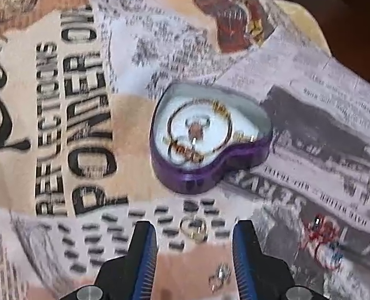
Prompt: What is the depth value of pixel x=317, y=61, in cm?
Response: 40.0 centimetres.

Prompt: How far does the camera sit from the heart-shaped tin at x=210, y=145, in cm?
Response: Roughly 26.2 centimetres from the viewpoint.

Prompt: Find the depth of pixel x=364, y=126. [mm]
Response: Its depth is about 315 millimetres.

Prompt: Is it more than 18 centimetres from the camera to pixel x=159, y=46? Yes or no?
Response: yes

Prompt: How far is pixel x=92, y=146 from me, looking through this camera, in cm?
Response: Looks like 26.7 centimetres.

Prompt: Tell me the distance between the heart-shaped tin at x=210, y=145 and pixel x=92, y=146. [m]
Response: Just about 0.095 metres.

